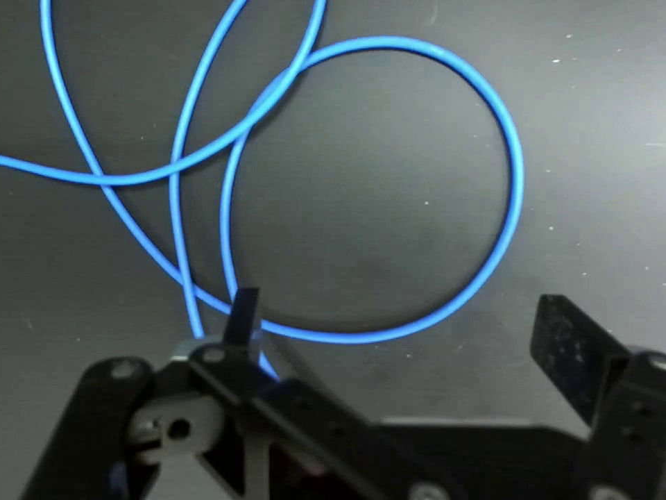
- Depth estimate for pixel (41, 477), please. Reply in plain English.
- From the lens, pixel (41, 477) is about 0.077 m away.
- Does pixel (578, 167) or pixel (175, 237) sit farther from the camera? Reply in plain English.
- Of pixel (578, 167) and pixel (175, 237), the camera is farther from pixel (175, 237).
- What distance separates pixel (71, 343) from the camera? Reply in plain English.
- The depth at pixel (71, 343) is 0.346 m.
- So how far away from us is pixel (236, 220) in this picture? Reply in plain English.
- From where the picture was taken, pixel (236, 220) is about 0.312 m away.
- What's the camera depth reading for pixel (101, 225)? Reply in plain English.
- The depth of pixel (101, 225) is 0.332 m.
